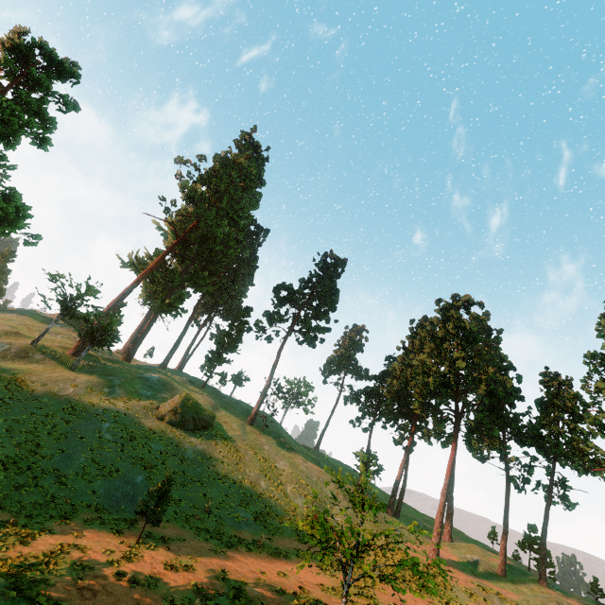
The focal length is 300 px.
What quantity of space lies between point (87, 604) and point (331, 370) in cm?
6094

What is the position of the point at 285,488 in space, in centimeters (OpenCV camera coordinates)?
(-174, 1953, 3180)

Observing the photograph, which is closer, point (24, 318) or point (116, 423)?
point (116, 423)

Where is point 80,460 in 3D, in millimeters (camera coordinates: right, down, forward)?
(-16202, 11573, 22109)

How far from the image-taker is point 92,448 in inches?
931

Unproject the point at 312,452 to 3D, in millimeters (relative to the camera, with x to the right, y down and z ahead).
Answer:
(1946, 29378, 59312)

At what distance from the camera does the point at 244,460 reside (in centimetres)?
3250

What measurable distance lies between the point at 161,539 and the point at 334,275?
4918cm

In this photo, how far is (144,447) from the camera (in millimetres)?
26359

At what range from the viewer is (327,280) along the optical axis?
59.7 m

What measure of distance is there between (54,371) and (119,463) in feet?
51.2

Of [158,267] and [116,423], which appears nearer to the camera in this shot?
[116,423]

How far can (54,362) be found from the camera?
34.7 meters

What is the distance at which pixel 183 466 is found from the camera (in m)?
27.3

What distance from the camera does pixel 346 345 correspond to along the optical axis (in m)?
70.4

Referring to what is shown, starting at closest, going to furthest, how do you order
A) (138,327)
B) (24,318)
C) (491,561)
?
1. (491,561)
2. (24,318)
3. (138,327)

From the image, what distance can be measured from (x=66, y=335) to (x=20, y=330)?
7.99 metres

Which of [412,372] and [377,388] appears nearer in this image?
[412,372]

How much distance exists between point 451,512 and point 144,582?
143 feet

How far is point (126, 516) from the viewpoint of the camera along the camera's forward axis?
19969 millimetres

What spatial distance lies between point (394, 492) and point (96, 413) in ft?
123

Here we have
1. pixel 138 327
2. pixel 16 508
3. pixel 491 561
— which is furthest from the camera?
pixel 138 327

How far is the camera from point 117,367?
136ft
